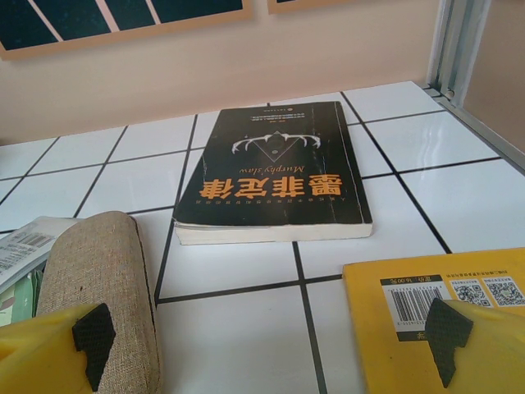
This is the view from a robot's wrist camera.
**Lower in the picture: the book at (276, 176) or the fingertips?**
The fingertips.

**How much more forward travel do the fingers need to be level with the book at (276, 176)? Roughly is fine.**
Approx. 19 centimetres.

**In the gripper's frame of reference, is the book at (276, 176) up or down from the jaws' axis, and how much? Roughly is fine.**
Down: 4 centimetres.

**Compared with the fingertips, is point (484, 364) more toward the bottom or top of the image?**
Bottom.

